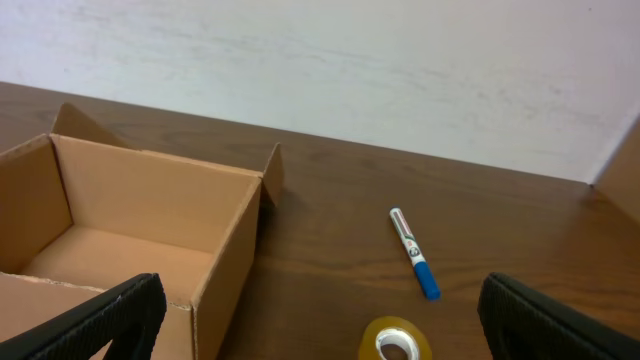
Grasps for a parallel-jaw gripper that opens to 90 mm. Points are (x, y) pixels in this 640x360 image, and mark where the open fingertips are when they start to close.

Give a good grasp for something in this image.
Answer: [[390, 248], [425, 252]]

